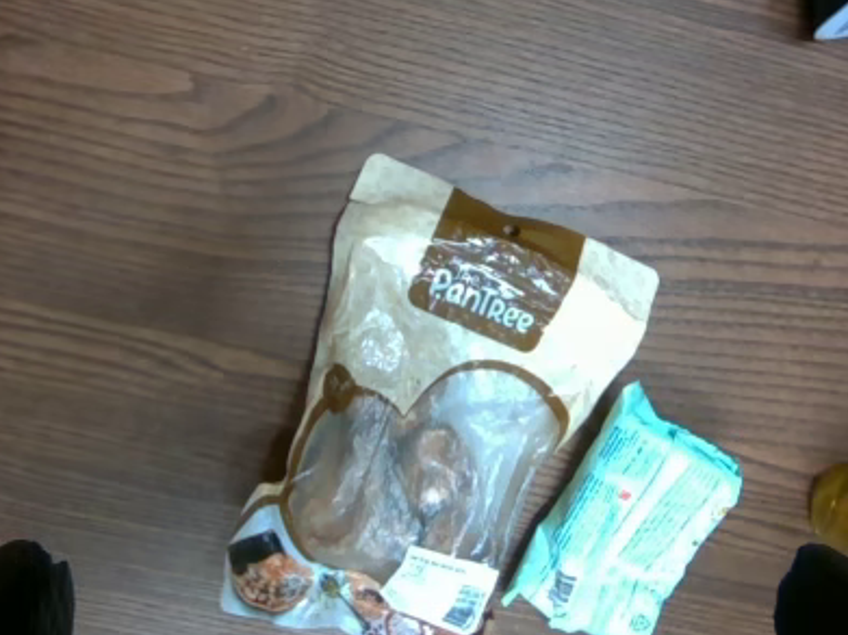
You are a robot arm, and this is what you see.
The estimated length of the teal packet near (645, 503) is 12 cm.
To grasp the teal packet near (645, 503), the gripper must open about 7 cm.
